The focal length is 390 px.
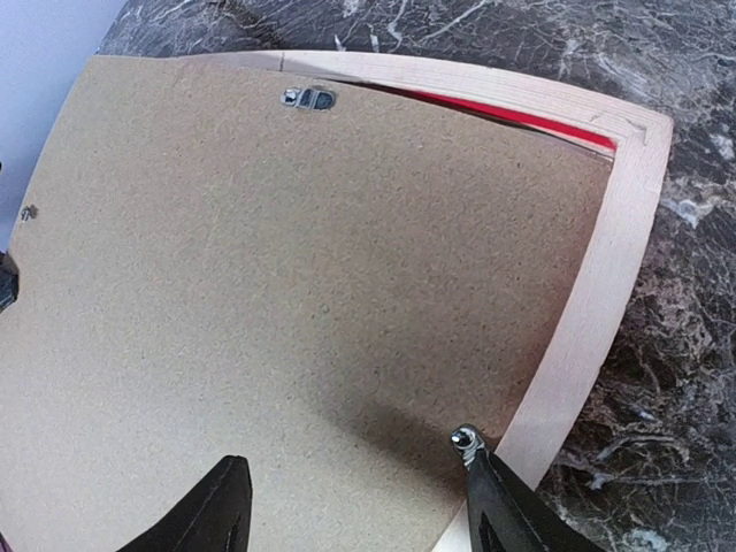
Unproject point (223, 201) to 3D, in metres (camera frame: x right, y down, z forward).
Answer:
(-0.052, -0.029, 0.145)

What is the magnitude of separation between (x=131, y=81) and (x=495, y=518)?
9.83 inches

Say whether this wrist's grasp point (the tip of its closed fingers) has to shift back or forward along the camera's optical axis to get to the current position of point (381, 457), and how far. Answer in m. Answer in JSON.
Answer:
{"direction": "forward", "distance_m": 0.019}

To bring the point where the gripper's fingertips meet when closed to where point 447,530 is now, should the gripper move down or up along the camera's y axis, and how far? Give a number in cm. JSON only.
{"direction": "down", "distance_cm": 2.6}

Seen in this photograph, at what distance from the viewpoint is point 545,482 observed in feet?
0.342

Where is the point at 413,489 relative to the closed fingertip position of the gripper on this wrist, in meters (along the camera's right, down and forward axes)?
(0.016, 0.013, 0.014)

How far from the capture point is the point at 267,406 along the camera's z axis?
0.420ft

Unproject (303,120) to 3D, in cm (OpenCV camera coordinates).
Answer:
(-2.1, -5.9, 13.9)

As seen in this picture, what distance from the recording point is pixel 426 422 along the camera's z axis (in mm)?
110

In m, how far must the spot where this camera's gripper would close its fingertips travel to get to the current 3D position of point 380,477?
0.022

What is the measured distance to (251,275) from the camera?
0.137m

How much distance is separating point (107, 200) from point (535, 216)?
0.190m

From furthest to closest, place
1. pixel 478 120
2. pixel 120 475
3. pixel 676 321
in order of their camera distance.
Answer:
pixel 120 475 > pixel 478 120 > pixel 676 321

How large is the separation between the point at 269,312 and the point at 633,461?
0.131 metres

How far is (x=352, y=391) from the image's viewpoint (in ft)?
0.391

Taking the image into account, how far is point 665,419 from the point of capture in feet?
0.294

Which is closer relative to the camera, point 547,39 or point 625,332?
point 625,332

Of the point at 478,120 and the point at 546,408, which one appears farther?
the point at 478,120

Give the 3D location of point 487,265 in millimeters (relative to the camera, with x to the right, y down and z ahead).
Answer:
(38, -3, 112)

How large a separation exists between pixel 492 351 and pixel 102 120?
8.93 inches

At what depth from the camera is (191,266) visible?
5.76 inches

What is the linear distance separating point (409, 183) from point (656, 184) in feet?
0.261

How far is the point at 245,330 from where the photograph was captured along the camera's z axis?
0.442ft

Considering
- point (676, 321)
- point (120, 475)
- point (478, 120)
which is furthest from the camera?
point (120, 475)

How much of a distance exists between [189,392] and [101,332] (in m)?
0.062

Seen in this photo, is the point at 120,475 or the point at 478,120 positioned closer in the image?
the point at 478,120

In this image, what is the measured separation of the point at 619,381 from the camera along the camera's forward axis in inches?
3.92
